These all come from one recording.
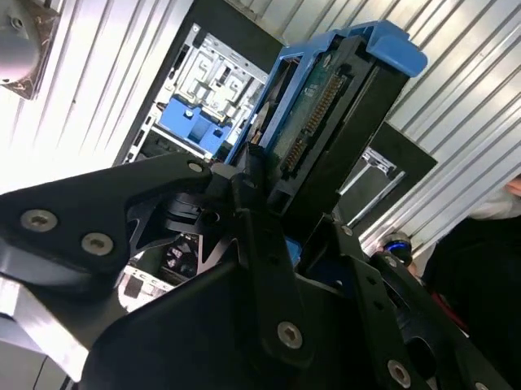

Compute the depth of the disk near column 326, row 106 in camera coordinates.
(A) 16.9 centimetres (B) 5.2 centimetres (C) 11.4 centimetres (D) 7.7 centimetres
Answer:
(C)
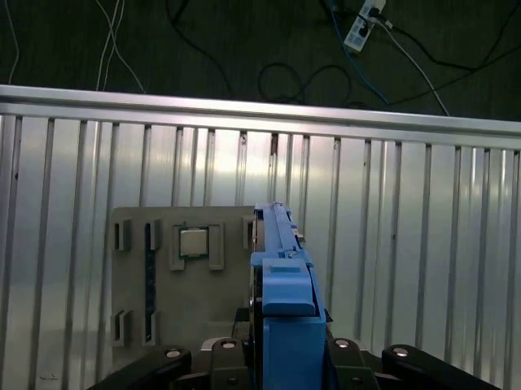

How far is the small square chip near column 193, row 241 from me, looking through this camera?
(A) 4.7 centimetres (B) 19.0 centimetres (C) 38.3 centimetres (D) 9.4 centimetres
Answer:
(C)
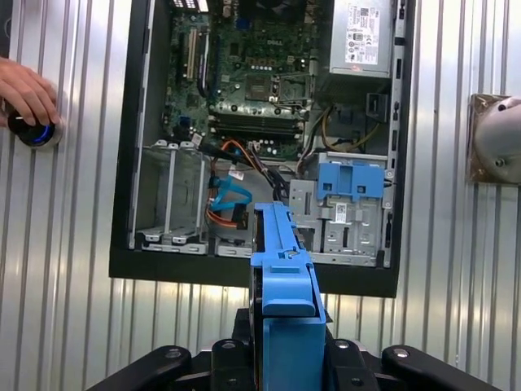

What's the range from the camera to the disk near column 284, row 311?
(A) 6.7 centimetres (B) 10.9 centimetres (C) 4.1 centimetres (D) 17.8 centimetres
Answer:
(B)
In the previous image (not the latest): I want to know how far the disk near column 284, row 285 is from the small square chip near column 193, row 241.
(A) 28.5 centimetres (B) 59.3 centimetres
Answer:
(A)
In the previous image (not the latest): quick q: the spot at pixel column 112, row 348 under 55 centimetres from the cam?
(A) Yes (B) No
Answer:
(A)
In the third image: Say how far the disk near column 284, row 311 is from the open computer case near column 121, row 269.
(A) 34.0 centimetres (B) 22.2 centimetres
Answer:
(A)
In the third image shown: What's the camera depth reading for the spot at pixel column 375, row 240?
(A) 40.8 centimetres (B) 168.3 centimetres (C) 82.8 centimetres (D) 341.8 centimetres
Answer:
(A)
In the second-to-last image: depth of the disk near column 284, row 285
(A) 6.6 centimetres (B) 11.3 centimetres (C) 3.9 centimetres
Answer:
(B)
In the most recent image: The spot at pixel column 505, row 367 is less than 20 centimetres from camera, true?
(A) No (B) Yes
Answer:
(A)
